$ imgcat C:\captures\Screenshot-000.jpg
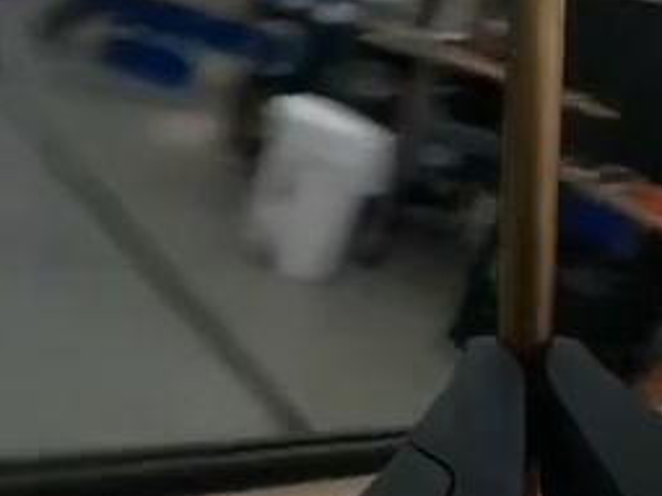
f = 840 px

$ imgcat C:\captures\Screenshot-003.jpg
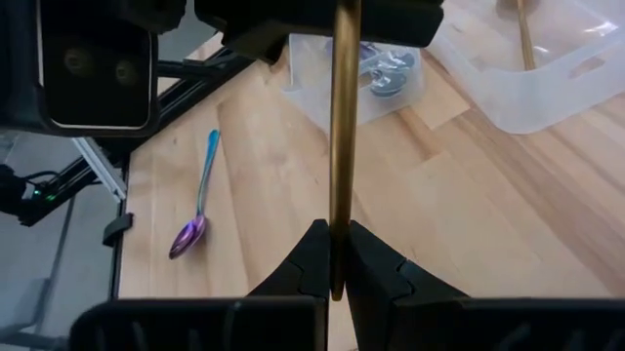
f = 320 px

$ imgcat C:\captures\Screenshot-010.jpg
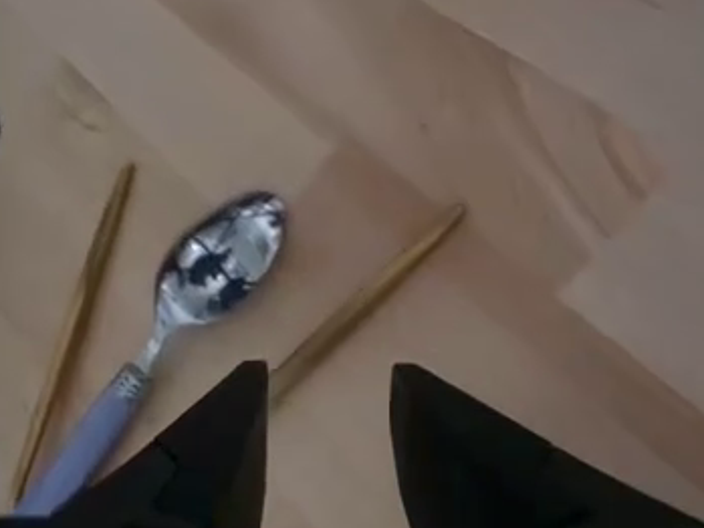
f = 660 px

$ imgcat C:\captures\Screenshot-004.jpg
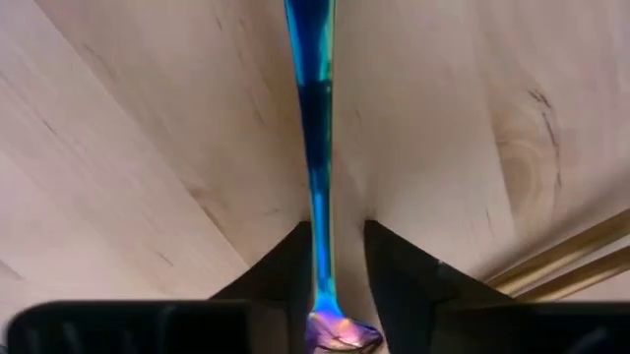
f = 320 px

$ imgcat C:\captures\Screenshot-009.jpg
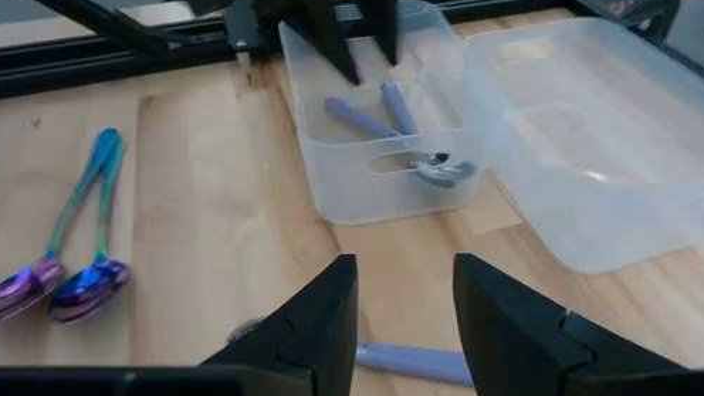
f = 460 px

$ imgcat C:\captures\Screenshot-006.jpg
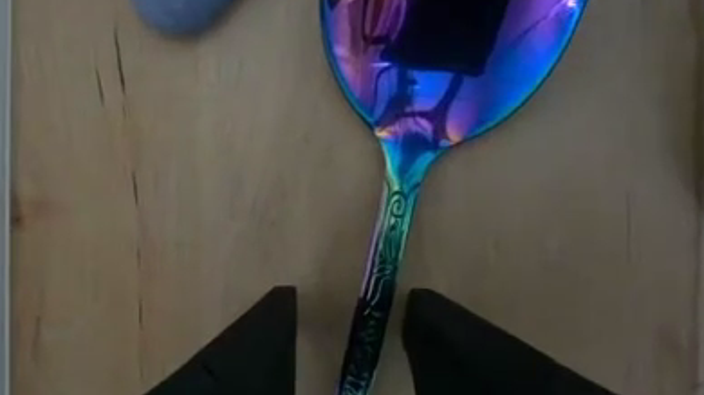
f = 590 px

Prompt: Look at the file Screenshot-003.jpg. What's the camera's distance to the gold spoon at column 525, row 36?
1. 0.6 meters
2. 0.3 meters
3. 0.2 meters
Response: 2

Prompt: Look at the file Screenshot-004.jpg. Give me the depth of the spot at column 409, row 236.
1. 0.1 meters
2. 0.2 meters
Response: 1

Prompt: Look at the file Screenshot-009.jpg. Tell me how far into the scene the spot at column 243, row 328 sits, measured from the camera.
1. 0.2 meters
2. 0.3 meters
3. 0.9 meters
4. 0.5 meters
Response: 2

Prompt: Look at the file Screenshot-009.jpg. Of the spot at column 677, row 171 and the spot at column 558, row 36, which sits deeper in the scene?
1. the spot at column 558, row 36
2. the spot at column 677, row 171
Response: 1

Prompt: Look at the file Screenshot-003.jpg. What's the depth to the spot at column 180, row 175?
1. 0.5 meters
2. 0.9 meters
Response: 1

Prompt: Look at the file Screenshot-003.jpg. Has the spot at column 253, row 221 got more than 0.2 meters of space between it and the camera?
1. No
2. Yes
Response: 2

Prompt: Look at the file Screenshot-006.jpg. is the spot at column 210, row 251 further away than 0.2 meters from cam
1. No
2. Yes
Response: 1

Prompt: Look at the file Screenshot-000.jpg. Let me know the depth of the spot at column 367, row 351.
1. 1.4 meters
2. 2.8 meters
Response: 2

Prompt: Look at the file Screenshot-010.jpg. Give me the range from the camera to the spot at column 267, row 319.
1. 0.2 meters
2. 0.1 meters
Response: 1

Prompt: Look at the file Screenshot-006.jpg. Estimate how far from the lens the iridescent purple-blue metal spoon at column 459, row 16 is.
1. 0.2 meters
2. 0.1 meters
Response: 2

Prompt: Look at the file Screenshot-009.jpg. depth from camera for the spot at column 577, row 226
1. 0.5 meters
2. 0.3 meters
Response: 2

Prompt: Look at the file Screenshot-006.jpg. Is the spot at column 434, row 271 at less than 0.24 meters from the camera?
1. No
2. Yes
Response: 2

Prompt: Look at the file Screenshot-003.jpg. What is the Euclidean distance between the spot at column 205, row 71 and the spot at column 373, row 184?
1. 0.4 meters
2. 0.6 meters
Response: 1

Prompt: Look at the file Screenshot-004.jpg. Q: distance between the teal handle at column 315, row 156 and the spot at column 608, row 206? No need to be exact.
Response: 0.1 meters.

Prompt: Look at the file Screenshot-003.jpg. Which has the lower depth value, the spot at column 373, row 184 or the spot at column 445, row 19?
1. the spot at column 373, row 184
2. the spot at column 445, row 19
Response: 1

